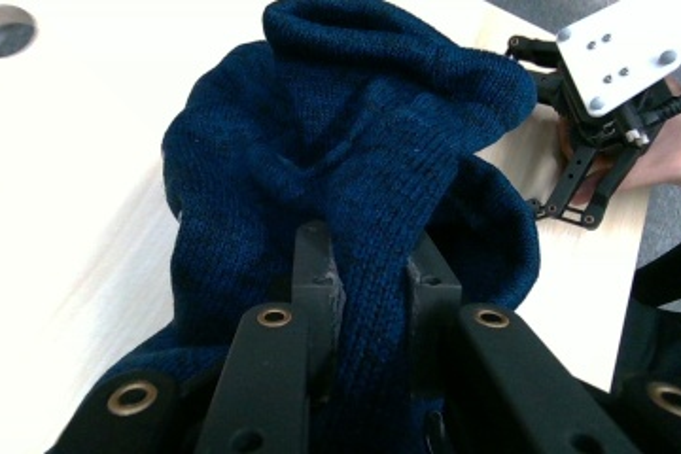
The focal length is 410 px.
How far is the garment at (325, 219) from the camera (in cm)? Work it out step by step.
Physical span ≈ 11.1 cm
Opposite edges: (165, 176), (536, 277)
Apparent span = √((536 − 165)² + (277 − 176)²) = 385 px
Depth = focal length × physical span / apparent span = 410 × 11.1 / 385 = 11.8 cm
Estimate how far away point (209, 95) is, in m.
0.145
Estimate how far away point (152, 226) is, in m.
0.278
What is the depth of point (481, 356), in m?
0.062
